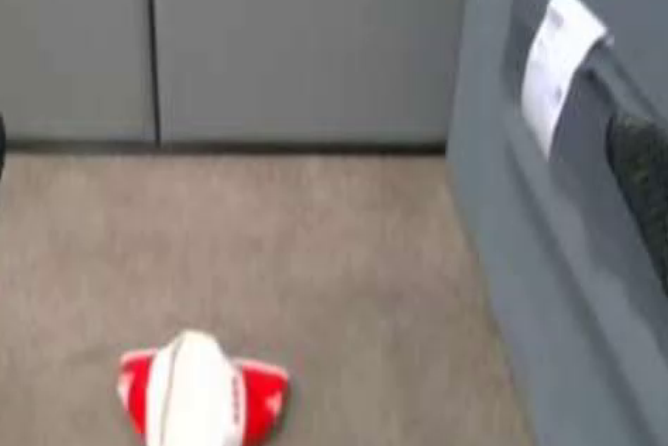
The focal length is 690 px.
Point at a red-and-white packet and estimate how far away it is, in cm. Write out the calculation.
Pixel: (199, 404)
Edges: (139, 435), (276, 366)
Size in the image = √((276 - 139)² + (435 - 366)²) = 153 px
Physical size ≈ 14.5 cm
Depth = focal length × physical size / size in the image = 690 × 14.5 / 153 = 65.4 cm
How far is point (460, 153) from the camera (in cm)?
87.8
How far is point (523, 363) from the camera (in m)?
0.647
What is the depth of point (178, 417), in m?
0.627
